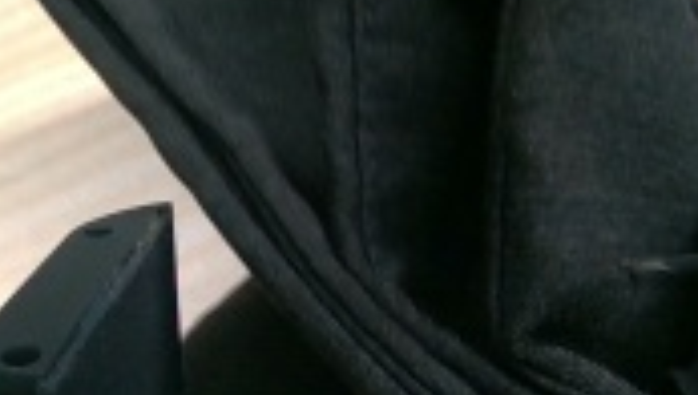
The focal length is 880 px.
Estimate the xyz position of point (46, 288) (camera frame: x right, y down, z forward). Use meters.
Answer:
(-0.029, 0.009, 0.083)

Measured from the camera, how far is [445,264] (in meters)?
0.12

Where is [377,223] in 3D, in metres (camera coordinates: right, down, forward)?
(0.004, 0.004, 0.125)

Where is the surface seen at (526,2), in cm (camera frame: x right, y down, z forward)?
(2.4, -2.7, 12.0)

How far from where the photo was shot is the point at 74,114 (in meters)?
0.21

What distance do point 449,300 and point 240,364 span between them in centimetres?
6.8

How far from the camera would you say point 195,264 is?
19.0 cm

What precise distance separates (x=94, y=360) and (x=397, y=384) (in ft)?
0.12

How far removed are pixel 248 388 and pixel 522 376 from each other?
77 mm

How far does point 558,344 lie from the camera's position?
0.370 ft

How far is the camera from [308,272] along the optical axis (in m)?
0.11

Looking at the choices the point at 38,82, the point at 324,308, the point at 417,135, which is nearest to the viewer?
the point at 324,308

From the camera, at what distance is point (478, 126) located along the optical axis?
0.441 feet

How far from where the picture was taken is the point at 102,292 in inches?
3.26

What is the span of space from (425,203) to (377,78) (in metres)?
0.02

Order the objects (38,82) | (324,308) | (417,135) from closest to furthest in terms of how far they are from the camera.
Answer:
(324,308) → (417,135) → (38,82)

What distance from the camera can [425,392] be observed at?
10.1cm

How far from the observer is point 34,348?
0.07 meters

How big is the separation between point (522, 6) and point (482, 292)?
0.130ft

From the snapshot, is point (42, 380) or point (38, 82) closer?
point (42, 380)

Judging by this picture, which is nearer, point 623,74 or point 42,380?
point 42,380

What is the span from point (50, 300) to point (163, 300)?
1.8 centimetres
